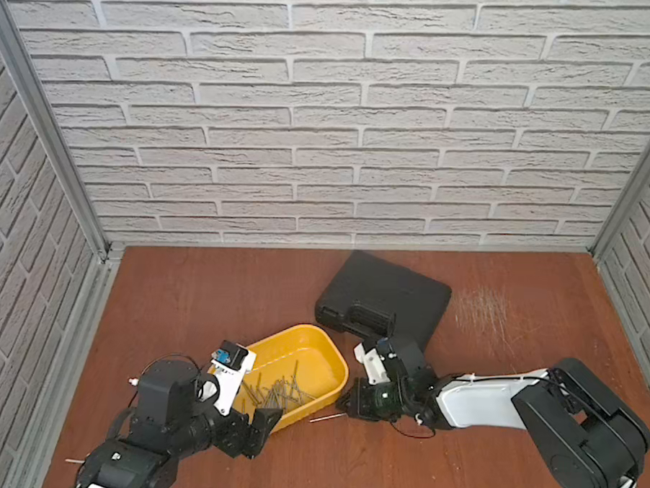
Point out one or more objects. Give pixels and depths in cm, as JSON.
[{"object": "black plastic tool case", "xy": [372, 297], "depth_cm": 108.6}]
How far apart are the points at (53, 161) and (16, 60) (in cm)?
20.2
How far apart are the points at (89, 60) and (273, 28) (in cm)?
33.4
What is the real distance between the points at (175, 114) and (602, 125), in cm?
83.5
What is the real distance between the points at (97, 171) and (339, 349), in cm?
64.4
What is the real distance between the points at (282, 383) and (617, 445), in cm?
59.9
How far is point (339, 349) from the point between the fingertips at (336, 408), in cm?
10.8
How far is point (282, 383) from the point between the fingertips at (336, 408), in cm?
11.4
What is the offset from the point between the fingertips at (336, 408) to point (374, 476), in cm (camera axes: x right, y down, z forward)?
6.3, 10.3, -6.9
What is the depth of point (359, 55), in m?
0.918
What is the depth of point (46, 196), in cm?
104.0
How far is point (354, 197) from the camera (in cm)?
116.6
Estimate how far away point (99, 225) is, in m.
1.209
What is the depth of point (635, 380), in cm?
101.8
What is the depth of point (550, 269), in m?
1.209
